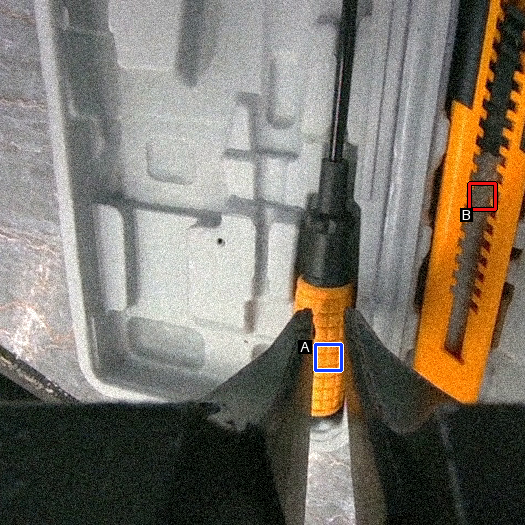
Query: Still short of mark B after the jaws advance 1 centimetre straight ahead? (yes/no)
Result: Yes.
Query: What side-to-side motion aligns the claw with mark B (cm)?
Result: Right: 4.7 centimetres.
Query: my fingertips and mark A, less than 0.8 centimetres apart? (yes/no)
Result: No.
